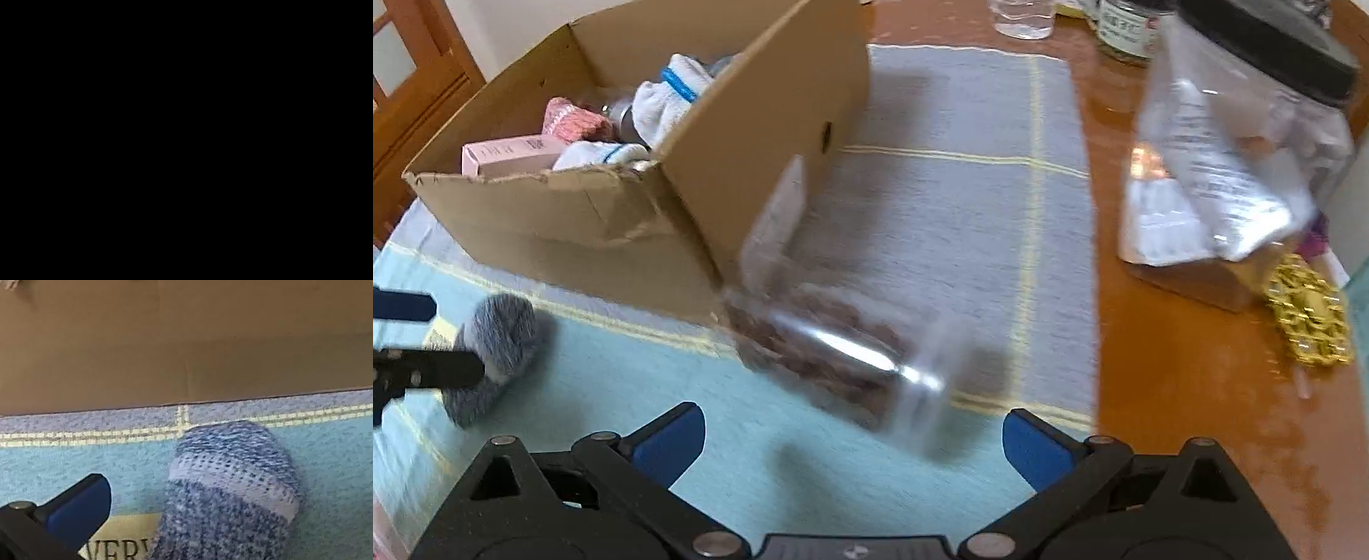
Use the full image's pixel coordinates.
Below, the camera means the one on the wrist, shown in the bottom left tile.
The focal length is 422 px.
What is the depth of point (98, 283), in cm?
13.1
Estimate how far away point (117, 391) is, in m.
0.198
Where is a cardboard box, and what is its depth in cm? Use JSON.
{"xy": [206, 337], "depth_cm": 16.5}
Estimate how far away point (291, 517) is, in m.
0.166
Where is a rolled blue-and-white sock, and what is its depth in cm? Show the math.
Position in the image: (225, 510)
Edge pixels: (166, 494), (291, 528)
Size in pixels = √((291 - 166)² + (528 - 494)²) = 130 px
Real size ≈ 5.3 cm
Distance from the camera = focal length · real size / size in pixels = 422 · 5.3 / 130 = 17.2 cm
